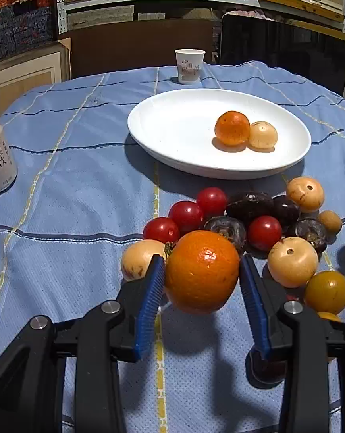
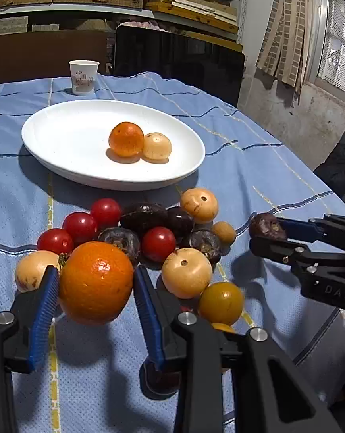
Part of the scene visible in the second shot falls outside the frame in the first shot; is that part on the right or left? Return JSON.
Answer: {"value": "right"}
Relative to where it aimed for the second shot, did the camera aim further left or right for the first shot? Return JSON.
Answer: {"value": "left"}
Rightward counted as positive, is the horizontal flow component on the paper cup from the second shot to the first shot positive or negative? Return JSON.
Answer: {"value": "positive"}
